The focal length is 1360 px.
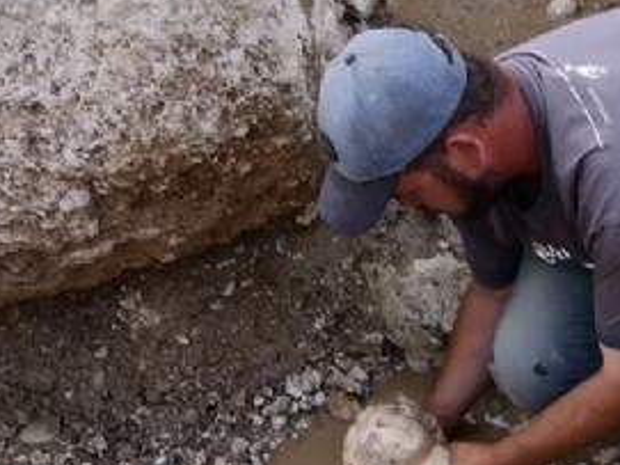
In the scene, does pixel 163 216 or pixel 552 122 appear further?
pixel 163 216

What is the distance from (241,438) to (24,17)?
1.11m

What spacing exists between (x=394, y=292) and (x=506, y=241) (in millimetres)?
500

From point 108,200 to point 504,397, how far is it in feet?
3.46

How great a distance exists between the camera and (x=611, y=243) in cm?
233

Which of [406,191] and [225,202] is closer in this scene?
[406,191]

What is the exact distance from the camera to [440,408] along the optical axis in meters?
3.16

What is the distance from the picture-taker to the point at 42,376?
11.1 ft

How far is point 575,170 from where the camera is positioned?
238cm

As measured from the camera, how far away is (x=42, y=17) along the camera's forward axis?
2898 millimetres

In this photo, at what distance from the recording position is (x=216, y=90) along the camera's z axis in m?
2.92

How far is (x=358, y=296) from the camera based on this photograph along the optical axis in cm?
341

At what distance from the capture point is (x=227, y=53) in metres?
2.90

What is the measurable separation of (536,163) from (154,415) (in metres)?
1.31

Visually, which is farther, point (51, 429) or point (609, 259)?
point (51, 429)

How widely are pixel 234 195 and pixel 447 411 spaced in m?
0.70

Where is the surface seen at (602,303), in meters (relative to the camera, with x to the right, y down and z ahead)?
(0.53, 0.13, 2.41)

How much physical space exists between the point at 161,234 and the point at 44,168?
33cm

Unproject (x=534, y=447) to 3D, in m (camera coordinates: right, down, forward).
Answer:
(0.45, 0.43, 2.70)

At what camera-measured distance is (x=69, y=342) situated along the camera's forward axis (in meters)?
3.41

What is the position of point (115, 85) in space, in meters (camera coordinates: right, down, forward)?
(-0.40, -0.31, 2.90)
